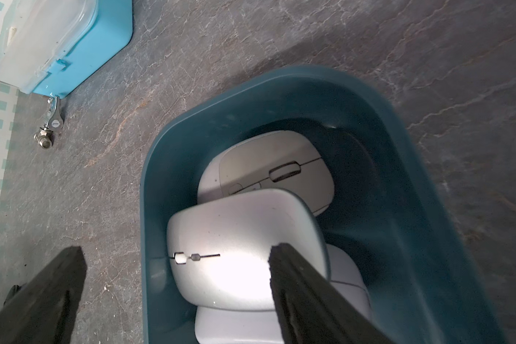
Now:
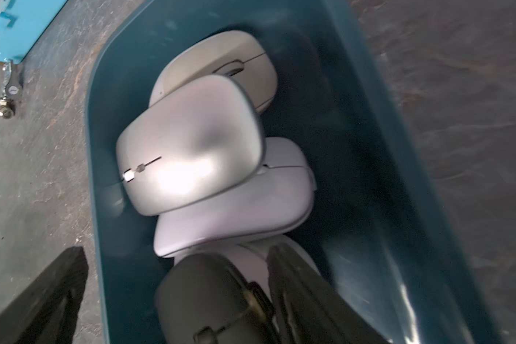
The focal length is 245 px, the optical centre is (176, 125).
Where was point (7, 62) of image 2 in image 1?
[52, 97]
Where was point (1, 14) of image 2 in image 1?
[58, 60]
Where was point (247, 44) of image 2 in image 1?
[305, 148]
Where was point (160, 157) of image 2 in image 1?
[218, 255]
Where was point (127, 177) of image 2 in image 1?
[178, 259]
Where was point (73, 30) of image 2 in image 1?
[120, 81]
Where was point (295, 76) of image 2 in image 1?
[350, 183]
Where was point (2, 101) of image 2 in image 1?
[43, 132]
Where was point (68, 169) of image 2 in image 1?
[102, 212]
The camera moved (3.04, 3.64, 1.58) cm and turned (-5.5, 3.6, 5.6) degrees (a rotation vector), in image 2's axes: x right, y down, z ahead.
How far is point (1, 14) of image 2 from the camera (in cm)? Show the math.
In image 1: (58, 60)
Lens distortion: small, but non-square pixels can throw off triangulation
Estimated depth ≈ 35.6 cm
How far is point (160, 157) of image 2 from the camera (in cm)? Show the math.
In image 1: (218, 255)
Lens distortion: small, but non-square pixels can throw off triangulation
Estimated depth ≈ 13.3 cm
